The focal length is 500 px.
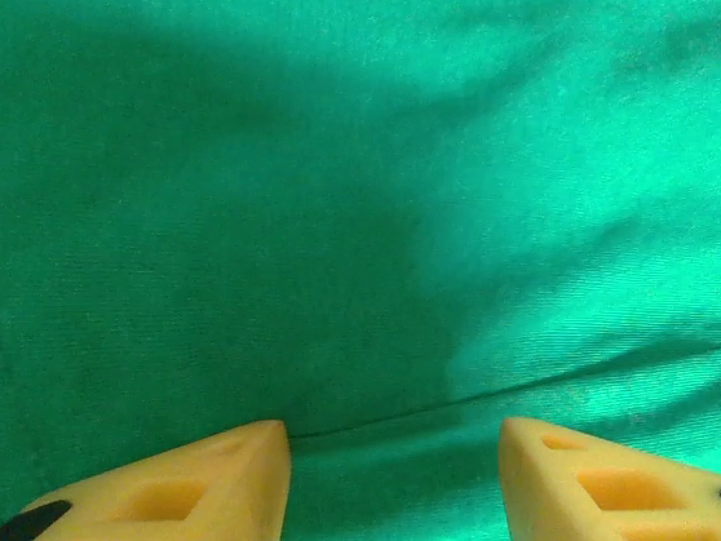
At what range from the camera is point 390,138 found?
0.318 feet

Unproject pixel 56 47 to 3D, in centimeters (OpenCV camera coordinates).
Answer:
(-4.6, -3.4, 7.6)

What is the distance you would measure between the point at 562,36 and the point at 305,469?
10.3 cm

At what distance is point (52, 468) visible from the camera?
0.275 feet

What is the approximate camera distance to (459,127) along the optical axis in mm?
100

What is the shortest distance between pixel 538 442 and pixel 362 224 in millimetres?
49

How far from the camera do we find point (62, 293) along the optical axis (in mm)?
81

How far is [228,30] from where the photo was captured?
3.33 inches

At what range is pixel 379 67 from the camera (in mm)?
95

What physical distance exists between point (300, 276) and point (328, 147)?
0.080 feet

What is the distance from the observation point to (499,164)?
0.103 metres

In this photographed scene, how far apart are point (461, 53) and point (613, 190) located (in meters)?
0.044

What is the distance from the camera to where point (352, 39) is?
92mm

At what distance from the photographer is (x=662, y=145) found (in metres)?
0.109

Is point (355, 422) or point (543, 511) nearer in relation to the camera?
point (543, 511)

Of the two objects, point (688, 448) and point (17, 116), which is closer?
point (17, 116)

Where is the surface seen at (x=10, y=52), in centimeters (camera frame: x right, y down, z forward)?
(-5.1, -3.2, 7.4)

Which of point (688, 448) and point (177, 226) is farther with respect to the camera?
point (688, 448)

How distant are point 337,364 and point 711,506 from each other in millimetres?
62

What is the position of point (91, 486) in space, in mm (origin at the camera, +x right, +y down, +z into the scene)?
(-37, 29, 70)

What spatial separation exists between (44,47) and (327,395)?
74 mm
